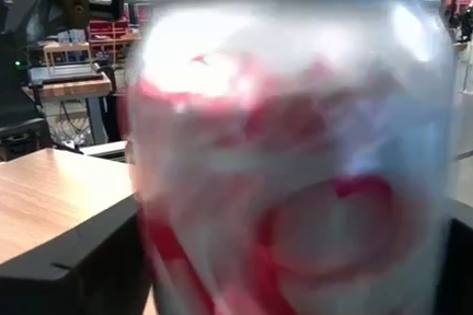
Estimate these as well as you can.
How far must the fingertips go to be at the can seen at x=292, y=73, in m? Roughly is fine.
about 0.06 meters
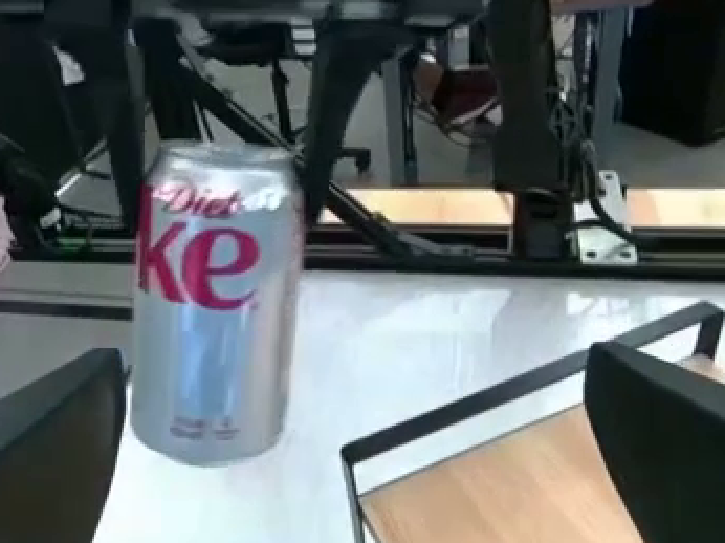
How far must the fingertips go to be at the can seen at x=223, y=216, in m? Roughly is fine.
about 0.14 meters
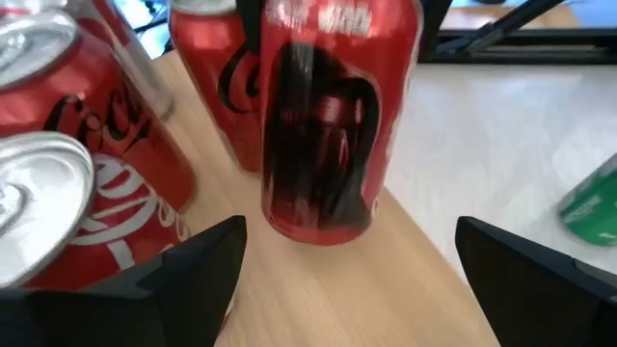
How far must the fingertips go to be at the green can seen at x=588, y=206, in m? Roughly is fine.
about 0.32 meters
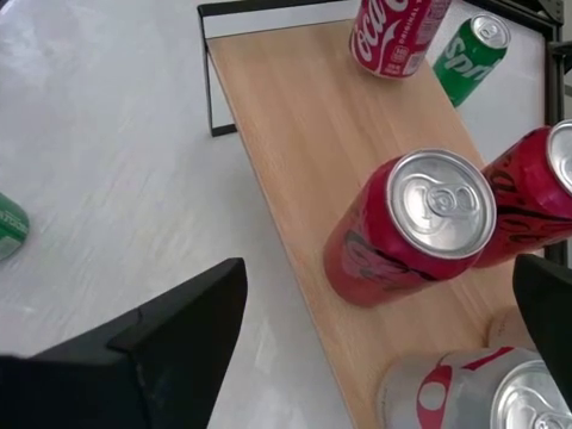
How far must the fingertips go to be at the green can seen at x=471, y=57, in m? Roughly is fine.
about 0.43 meters
